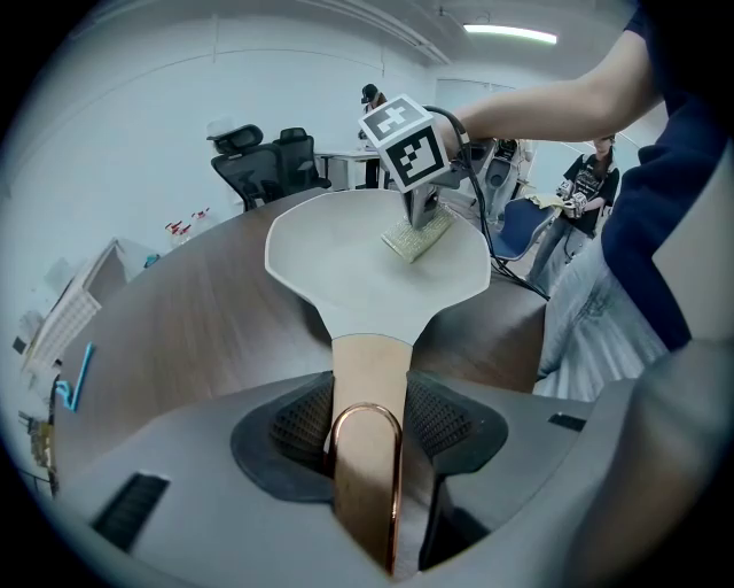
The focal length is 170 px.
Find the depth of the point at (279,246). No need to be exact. about 21 cm
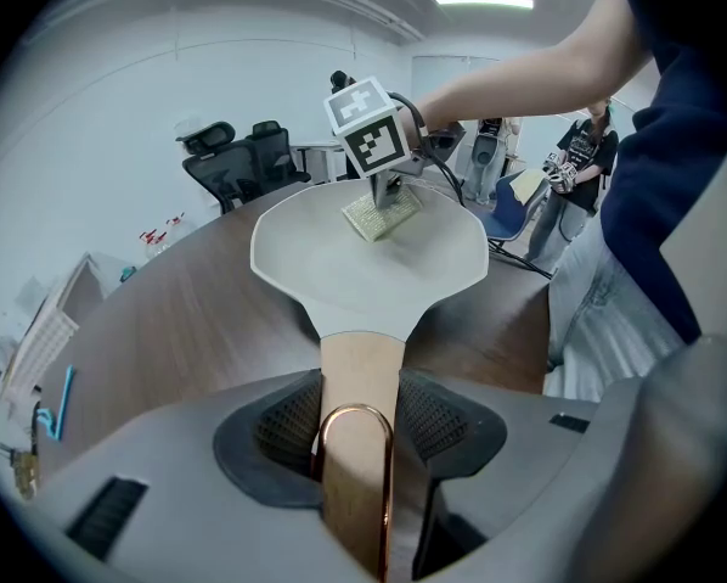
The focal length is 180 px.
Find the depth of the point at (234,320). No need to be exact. about 23 cm
